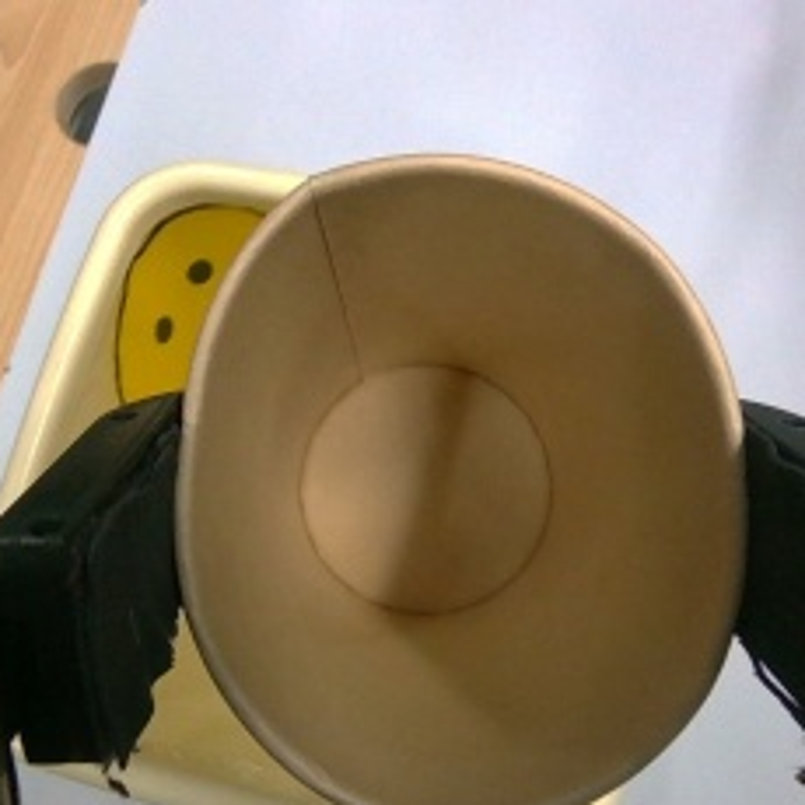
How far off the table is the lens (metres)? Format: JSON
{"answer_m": 0.339}
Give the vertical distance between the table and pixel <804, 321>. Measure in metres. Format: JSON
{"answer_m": 0.000}
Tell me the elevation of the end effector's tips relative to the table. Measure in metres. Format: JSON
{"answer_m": 0.226}
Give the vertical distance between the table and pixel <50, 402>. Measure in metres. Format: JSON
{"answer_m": 0.161}
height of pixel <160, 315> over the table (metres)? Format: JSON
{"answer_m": 0.130}
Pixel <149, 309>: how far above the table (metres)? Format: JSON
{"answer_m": 0.136}
